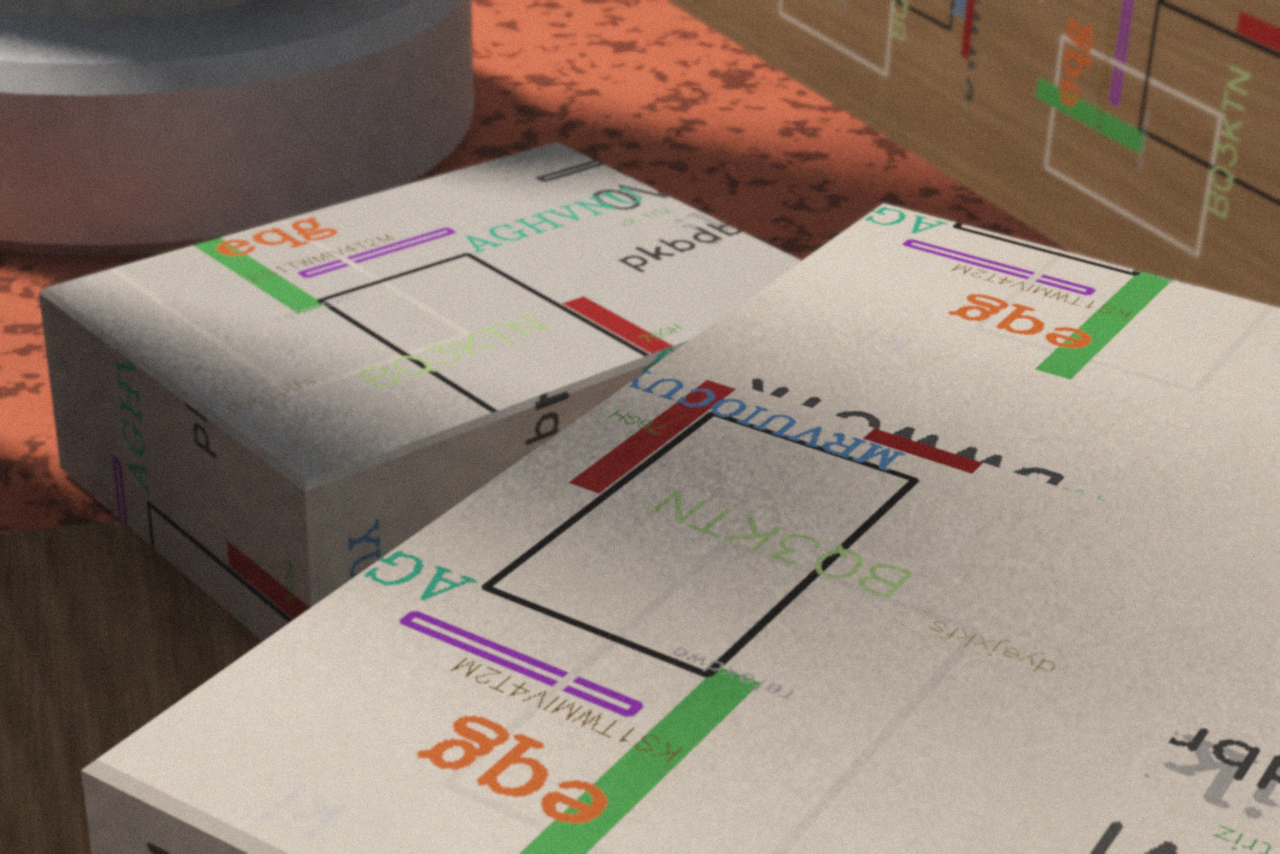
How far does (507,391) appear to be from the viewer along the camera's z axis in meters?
0.271

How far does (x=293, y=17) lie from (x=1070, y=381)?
0.709 ft

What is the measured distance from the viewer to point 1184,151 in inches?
26.52

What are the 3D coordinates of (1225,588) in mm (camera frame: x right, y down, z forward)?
(46, 13, 170)

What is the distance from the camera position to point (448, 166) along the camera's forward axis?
412 mm

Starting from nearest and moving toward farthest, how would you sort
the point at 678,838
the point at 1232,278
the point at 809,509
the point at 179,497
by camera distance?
the point at 678,838 < the point at 809,509 < the point at 179,497 < the point at 1232,278

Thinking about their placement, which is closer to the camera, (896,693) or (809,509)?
(896,693)

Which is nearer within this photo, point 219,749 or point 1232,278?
point 219,749

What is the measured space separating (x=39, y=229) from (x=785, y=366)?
20.3 cm

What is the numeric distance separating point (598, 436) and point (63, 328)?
127 mm

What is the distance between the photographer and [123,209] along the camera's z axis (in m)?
0.364

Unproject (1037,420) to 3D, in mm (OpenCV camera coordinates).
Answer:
(36, -1, 193)

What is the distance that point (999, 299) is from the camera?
0.215 meters

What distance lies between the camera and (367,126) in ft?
1.247

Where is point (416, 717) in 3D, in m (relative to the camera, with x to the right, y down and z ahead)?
(-0.016, 0.021, 0.153)

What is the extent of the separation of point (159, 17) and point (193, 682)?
0.508ft

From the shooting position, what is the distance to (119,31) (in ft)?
1.212

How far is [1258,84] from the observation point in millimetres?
638

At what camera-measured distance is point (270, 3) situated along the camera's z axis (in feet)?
1.262

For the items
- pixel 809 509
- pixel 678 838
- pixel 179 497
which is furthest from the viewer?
pixel 179 497

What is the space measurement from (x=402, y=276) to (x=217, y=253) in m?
0.027

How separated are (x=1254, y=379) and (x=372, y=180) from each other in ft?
0.710

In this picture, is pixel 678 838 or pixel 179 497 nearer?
pixel 678 838
